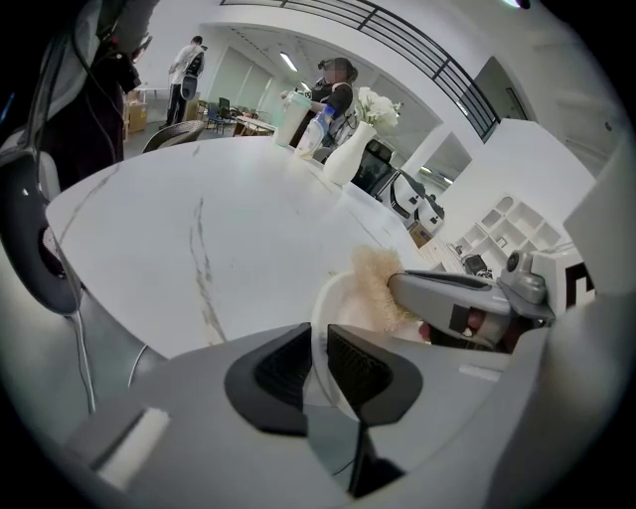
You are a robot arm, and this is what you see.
- Please compare the point at (357, 208) and the scrubber at (383, 287) and say which is nearer to the camera.
- the scrubber at (383, 287)
- Less than 0.085 meters between the lens and the white plate at (325, 304)? (Y/N)
- N
- Which one is closer up, the point at (395, 349) or the point at (199, 244)?
- the point at (395, 349)
